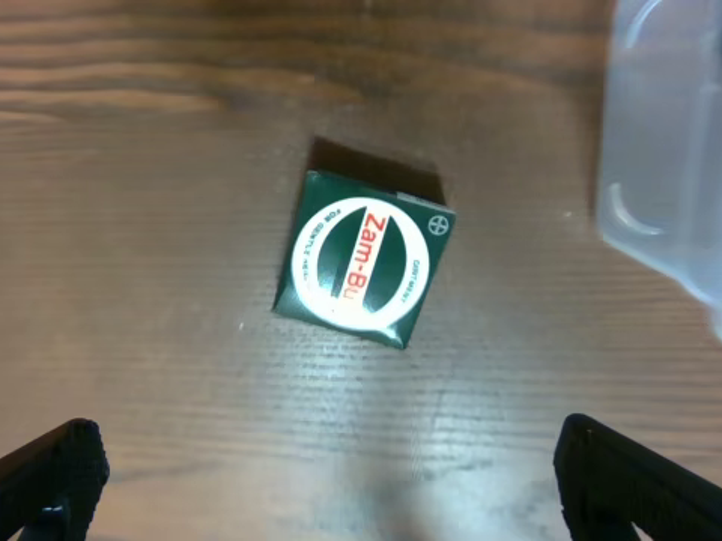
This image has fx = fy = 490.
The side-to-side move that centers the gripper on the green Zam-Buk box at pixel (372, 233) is 0.9 in right.
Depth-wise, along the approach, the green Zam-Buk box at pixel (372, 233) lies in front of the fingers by 4.4 in.
